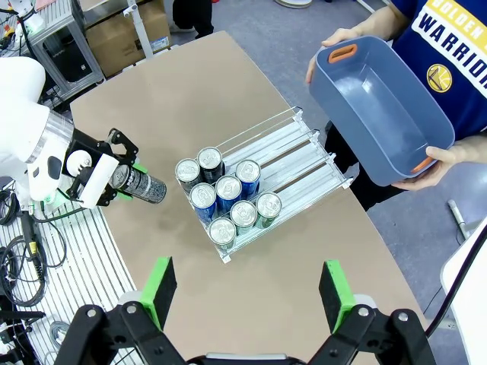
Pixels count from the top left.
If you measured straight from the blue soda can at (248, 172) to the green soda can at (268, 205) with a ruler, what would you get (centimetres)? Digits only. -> 8.0
